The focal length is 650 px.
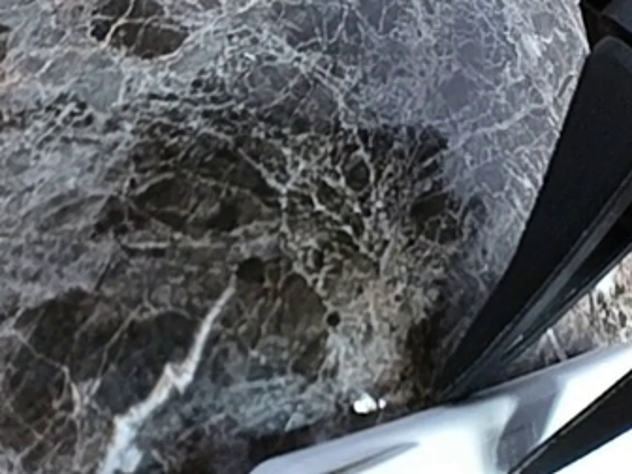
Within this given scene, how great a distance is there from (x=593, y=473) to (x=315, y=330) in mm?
82

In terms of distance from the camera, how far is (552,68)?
0.667ft

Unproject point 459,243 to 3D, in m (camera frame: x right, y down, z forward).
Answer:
(0.036, 0.001, 0.158)

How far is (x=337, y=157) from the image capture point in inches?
5.58

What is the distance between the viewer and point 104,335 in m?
0.105

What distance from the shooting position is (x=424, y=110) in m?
0.161

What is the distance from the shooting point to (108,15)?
11.7cm

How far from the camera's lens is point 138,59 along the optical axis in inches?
4.68

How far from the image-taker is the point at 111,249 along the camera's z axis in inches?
4.28

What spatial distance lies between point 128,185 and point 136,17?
0.116ft

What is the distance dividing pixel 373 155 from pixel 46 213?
7.5cm

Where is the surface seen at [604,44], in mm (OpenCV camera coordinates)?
(51, -34, 103)

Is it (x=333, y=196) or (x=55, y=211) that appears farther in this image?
(x=333, y=196)

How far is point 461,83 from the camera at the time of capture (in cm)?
17.2

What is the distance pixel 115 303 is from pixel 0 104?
0.133ft

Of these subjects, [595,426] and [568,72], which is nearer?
[595,426]

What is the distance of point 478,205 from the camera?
0.165 meters

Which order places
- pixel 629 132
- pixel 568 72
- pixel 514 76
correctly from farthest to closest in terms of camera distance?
pixel 568 72 > pixel 514 76 > pixel 629 132

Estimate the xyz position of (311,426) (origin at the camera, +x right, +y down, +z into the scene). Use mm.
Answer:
(-1, 37, 124)

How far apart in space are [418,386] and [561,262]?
47mm

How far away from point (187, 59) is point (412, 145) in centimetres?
6.0

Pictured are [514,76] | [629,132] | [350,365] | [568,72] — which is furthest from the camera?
[568,72]
